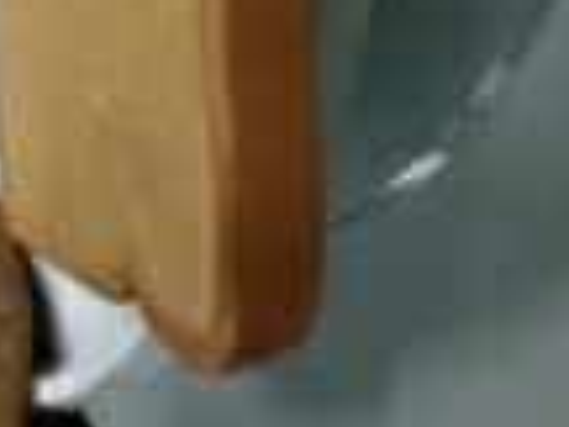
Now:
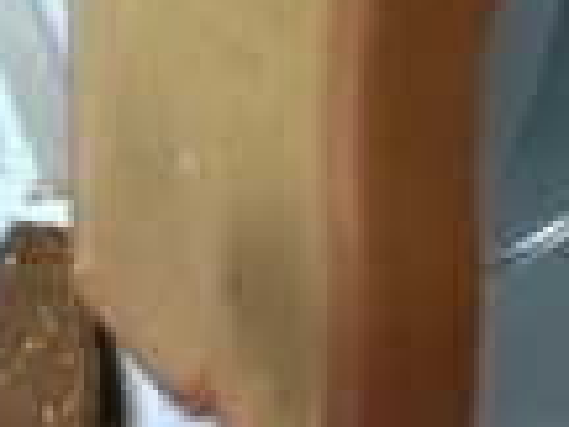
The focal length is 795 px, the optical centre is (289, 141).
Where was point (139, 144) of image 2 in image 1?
[58, 92]
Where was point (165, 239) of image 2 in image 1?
[86, 165]
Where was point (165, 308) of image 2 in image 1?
[89, 221]
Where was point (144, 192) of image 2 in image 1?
[65, 130]
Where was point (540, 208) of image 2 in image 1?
[411, 150]
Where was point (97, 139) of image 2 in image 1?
[20, 96]
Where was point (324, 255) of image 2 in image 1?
[204, 140]
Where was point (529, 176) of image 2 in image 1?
[400, 123]
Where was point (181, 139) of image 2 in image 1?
[94, 79]
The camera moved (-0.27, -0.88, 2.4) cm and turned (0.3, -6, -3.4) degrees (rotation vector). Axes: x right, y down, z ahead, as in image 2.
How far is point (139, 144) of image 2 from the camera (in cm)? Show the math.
Same point in image 1: (58, 92)
Lens distortion: small
Without the rotation = (58, 92) rotated by (-0.3, 6, 3.4) degrees = (149, 86)
Disparity in y = 86 − 144 = -58 px
Pixels from centre = 86 − 141 = -55 px
Depth = (focal length × move down − pixels from centre × move ahead) / disparity = (795 × (-0.88) − (-55) × 2.4) / (-58) = (-699.6 − (-132)) / (-58) = -567.6 / (-58) = 9.8 cm
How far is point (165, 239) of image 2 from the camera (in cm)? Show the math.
Same point in image 1: (86, 165)
Lens distortion: small
Without the rotation = (86, 165) rotated by (-0.3, 6, 3.4) degrees = (171, 159)
Disparity in y = 159 − 239 = -80 px
Pixels from centre = 159 − 141 = 18 px
Depth = (focal length × move down − pixels from centre × move ahead) / disparity = (795 × (-0.88) − 18 × 2.4) / (-80) = (-699.6 − 43.2) / (-80) = -742.8 / (-80) = 9.3 cm
